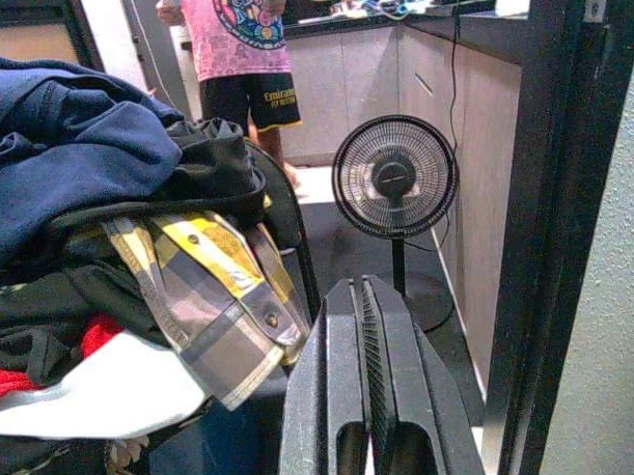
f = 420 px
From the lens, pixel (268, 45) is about 134 centimetres away.
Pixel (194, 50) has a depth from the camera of 136 centimetres.
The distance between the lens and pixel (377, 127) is 108 centimetres.
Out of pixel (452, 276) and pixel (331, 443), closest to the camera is pixel (331, 443).
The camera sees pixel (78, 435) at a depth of 25 centimetres.
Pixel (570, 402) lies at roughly 47 centimetres from the camera.
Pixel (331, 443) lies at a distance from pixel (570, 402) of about 52 centimetres.
